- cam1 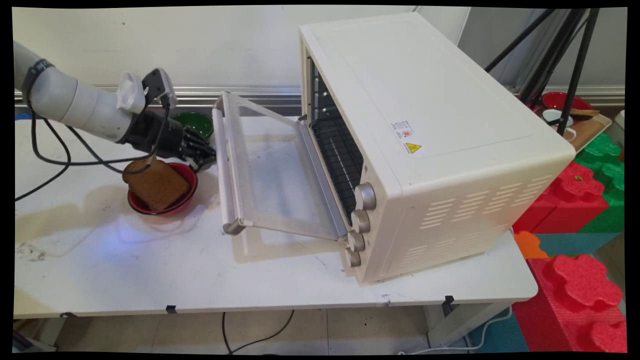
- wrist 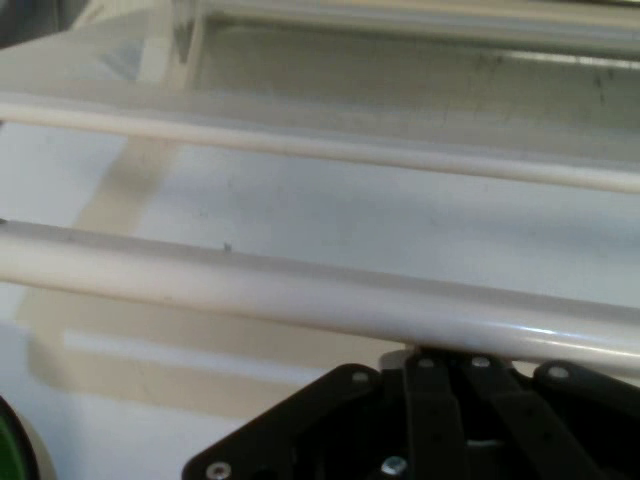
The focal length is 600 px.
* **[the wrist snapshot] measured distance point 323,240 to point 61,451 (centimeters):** 18
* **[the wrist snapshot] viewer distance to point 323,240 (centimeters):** 36
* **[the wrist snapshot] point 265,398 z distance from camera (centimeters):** 32
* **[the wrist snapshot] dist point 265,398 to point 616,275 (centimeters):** 20
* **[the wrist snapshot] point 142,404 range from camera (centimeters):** 33
